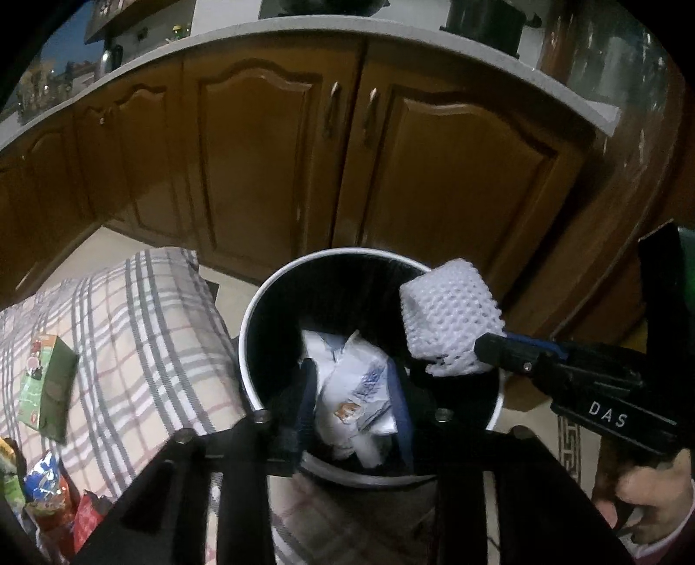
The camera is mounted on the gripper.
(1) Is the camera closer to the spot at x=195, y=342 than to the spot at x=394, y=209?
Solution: yep
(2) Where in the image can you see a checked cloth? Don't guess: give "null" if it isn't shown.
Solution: x=142, y=330
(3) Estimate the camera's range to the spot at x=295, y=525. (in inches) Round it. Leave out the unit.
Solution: 4
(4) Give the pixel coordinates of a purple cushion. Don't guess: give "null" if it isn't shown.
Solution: null
